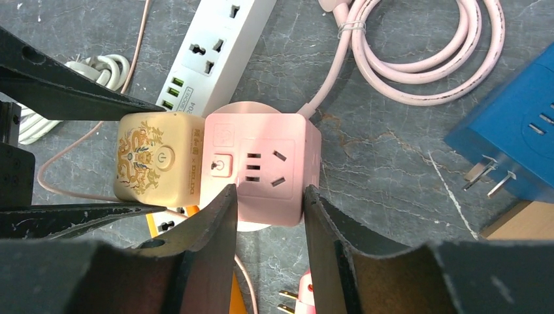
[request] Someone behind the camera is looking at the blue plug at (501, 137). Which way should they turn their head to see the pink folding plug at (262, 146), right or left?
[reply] Left.
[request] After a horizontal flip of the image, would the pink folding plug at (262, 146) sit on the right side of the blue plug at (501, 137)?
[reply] Yes.
